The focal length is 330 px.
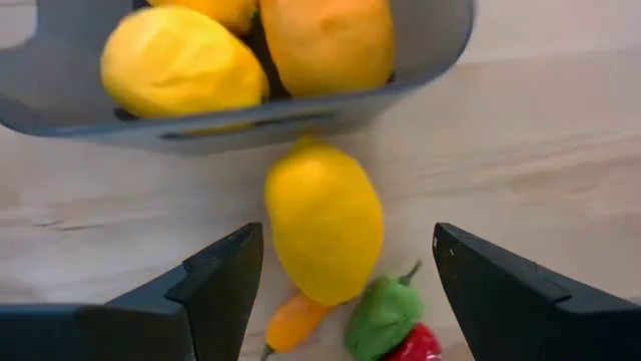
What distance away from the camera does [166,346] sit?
5.2 cm

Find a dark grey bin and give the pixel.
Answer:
(421, 60)

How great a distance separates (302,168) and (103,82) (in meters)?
0.085

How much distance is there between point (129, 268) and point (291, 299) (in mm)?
83

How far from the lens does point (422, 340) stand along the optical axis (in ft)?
0.495

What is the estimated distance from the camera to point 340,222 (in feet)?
0.409

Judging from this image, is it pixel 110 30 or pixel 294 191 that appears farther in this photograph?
pixel 110 30

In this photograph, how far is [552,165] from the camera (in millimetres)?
174

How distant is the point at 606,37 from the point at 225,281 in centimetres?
23.6

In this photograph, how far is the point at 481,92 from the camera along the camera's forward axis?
17.6 centimetres

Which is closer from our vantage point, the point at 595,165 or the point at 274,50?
the point at 274,50

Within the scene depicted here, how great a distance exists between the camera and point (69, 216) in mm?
163

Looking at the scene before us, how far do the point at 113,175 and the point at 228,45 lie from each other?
0.095 meters

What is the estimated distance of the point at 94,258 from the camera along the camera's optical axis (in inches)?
6.37

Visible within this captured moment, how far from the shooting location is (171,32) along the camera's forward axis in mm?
122

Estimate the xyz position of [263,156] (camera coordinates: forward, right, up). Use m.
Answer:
(0.169, -0.030, 0.014)

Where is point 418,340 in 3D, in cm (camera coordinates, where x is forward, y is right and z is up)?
(15.0, 4.5, -7.3)

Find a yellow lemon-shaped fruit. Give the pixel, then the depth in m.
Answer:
[323, 233], 0.124 m

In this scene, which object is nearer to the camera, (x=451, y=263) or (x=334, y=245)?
(x=451, y=263)
